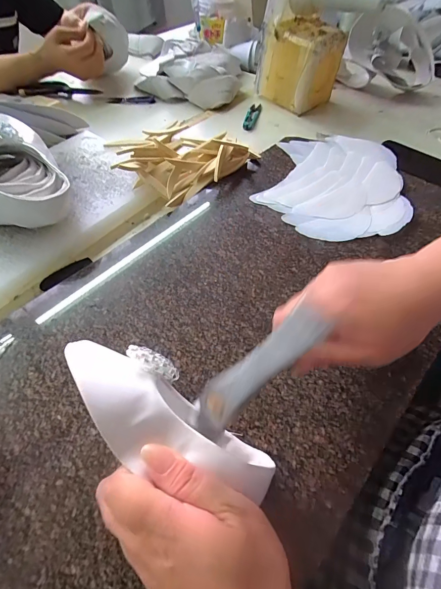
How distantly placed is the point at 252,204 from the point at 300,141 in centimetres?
18.5

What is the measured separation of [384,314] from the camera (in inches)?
8.31

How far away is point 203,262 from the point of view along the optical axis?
37.3cm

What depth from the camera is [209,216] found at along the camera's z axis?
16.32 inches

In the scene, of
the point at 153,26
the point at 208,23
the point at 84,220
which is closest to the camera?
the point at 84,220

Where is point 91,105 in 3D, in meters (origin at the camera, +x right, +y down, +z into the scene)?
(-0.280, -0.410, 0.690)

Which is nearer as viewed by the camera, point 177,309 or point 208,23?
point 177,309

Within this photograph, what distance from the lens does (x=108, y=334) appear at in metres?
0.32

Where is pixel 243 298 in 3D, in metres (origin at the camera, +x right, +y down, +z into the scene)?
(0.025, 0.004, 0.344)

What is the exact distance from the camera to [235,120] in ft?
1.99

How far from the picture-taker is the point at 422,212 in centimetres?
42.5

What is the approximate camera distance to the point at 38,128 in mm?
518

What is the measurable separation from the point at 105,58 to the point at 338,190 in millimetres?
584

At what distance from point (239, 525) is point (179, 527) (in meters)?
0.03

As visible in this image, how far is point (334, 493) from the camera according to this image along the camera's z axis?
242 mm

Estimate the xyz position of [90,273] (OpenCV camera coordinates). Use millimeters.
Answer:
(-148, -24, 369)

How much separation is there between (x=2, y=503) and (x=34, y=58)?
753mm

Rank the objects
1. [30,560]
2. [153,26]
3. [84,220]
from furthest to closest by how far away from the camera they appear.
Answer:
[153,26] > [84,220] > [30,560]

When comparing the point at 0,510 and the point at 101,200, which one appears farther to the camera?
the point at 101,200

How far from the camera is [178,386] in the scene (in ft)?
0.95

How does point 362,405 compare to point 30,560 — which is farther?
point 362,405

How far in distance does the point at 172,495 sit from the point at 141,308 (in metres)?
0.19

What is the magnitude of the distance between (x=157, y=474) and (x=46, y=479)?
123mm
